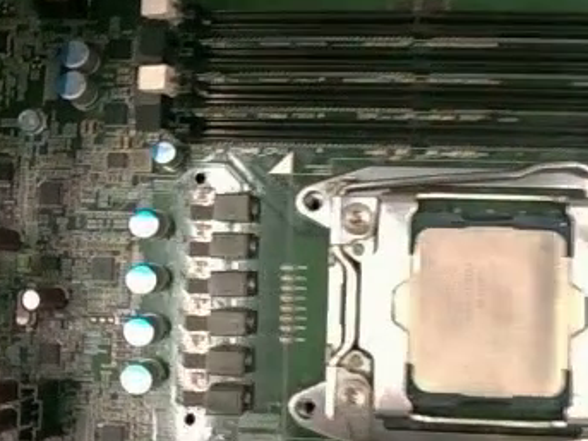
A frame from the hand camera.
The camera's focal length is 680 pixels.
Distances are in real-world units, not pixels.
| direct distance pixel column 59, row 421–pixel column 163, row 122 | 0.088 metres |
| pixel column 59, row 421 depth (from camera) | 0.192 metres |
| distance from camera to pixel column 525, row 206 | 0.176 metres |
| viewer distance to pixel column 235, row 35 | 0.192 metres |
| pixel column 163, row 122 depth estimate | 0.177 metres |
